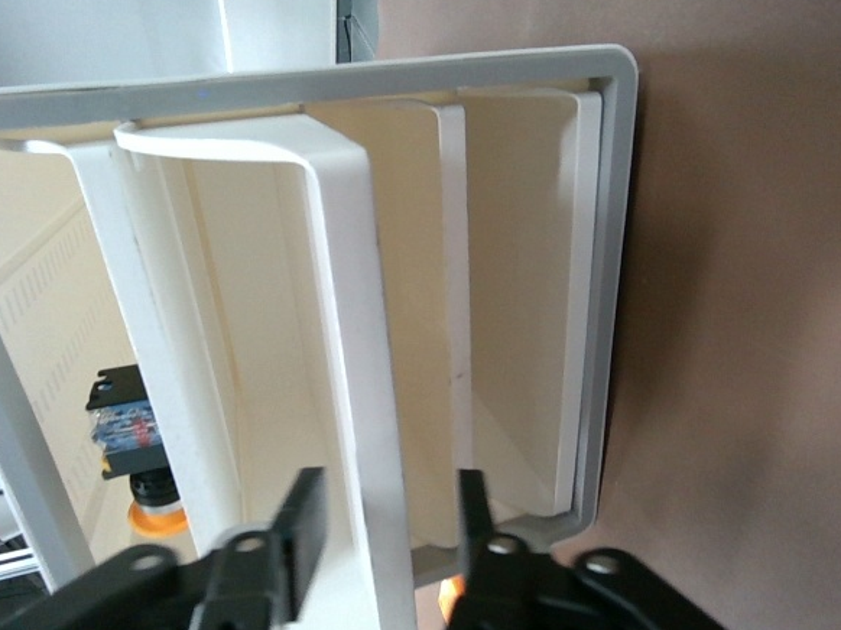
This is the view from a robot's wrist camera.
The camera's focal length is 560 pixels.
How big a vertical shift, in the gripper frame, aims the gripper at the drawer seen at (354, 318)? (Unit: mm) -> up: 63
